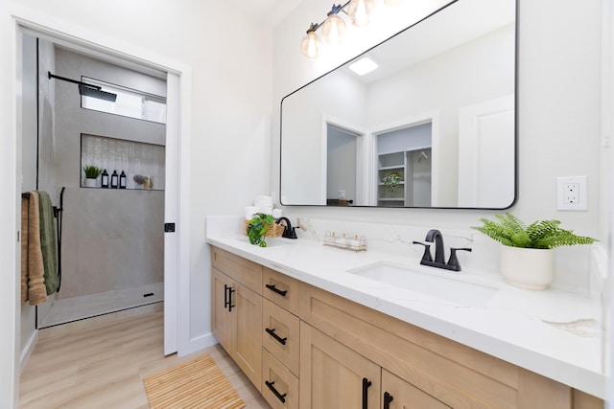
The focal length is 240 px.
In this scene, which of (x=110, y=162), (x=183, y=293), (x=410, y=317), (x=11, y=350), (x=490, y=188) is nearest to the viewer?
(x=410, y=317)

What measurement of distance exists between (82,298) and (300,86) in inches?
118

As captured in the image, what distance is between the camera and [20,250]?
136cm

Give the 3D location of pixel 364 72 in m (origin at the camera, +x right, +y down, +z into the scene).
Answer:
(0.34, -0.79, 1.46)

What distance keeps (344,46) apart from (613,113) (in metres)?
1.59

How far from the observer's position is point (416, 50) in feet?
4.02

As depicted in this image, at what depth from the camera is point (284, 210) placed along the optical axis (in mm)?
2105

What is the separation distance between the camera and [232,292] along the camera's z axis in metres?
1.54

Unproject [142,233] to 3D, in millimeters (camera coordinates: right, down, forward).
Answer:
(-1982, 347, 2949)

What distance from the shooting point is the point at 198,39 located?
6.01 feet

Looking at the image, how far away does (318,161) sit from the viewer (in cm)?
180

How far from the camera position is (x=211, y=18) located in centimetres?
189

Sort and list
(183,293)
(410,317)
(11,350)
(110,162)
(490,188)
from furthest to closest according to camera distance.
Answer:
(110,162)
(183,293)
(11,350)
(490,188)
(410,317)

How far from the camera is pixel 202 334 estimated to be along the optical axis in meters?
1.86

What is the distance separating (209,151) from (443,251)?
169 centimetres

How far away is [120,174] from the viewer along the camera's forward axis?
290 centimetres

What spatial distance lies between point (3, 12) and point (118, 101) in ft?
6.01

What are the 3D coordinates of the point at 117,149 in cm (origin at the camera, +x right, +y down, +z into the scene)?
(-225, -65, 291)

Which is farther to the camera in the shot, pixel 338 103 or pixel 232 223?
pixel 232 223

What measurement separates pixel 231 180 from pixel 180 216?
483mm

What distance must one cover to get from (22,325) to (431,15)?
119 inches

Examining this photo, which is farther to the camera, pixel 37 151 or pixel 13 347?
pixel 37 151

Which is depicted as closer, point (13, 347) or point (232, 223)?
point (13, 347)
